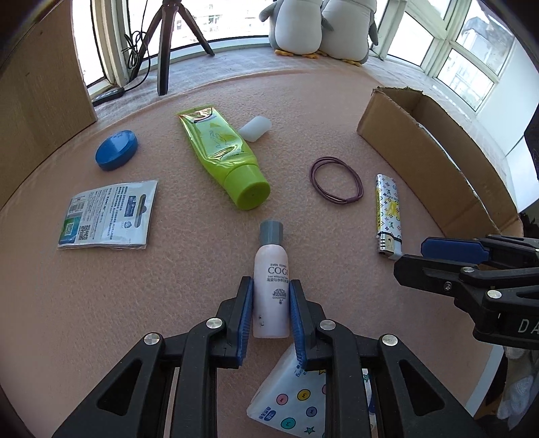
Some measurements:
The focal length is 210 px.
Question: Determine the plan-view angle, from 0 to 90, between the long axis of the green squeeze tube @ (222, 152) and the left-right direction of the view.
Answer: 60 degrees

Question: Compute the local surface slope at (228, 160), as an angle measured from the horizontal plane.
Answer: 17 degrees

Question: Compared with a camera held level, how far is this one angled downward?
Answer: 61 degrees

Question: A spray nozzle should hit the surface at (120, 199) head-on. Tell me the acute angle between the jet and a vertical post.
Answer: 6 degrees

